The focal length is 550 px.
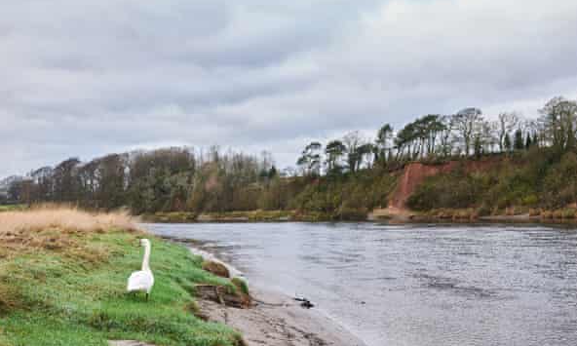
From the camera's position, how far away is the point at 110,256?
54.3ft

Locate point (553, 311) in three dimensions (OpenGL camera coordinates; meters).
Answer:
(7.00, -3.70, -14.95)

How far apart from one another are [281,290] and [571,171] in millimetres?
75048

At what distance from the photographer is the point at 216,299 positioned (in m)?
13.7

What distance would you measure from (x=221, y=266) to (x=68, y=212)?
11.8 meters

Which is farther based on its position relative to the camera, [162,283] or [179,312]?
[162,283]

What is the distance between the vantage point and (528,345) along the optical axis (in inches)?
455

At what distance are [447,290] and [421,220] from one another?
60.3m

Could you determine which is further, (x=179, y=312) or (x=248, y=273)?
(x=248, y=273)

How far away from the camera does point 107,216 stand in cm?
3177

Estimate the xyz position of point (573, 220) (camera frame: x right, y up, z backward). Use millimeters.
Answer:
(30475, -5247, -61167)

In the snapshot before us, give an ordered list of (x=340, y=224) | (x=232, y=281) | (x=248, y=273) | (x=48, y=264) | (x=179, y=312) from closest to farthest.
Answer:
1. (x=179, y=312)
2. (x=48, y=264)
3. (x=232, y=281)
4. (x=248, y=273)
5. (x=340, y=224)

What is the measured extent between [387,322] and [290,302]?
10.3 ft

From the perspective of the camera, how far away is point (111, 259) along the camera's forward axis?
16098 mm

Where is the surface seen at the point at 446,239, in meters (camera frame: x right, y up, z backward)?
(11.38, -4.85, -40.36)

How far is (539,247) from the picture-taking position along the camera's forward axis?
104ft

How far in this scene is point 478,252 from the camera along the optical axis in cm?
2997

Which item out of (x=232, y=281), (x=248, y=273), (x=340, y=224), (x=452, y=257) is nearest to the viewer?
(x=232, y=281)

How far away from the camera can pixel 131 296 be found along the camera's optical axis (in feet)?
34.9

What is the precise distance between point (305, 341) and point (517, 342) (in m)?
4.61

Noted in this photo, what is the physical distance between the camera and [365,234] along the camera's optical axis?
1947 inches

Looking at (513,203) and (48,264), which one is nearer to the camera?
(48,264)

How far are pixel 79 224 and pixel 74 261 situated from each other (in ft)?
34.6
